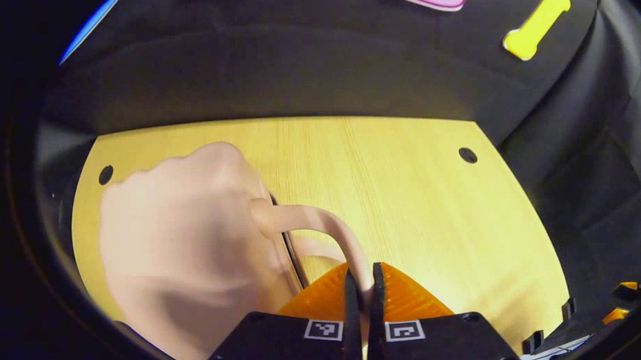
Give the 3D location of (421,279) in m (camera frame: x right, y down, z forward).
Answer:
(0.148, 0.182, 0.288)

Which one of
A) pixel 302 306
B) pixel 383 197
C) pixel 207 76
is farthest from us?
pixel 383 197

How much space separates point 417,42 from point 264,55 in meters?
0.234

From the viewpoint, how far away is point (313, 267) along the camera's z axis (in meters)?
0.283

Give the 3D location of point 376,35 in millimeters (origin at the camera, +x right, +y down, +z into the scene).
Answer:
(68, -232, 241)

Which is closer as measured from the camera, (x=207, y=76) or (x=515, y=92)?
(x=207, y=76)

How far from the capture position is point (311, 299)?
0.309 feet

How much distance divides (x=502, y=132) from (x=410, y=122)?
460 mm

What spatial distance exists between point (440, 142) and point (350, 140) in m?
0.224

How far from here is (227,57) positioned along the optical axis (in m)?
0.244

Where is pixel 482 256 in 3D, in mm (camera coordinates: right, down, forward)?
(288, 173, 306)

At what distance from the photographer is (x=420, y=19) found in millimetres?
212

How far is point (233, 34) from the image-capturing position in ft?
0.683

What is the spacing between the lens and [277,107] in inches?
14.74

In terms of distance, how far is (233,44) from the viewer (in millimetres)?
224

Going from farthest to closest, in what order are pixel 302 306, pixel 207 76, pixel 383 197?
pixel 383 197 → pixel 207 76 → pixel 302 306

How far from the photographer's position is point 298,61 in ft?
0.911

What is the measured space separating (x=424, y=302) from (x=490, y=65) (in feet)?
1.654

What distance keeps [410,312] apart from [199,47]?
36.3cm

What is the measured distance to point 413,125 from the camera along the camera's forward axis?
0.474 metres

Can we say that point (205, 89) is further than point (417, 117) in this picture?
No

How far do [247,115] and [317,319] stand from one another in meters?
0.386
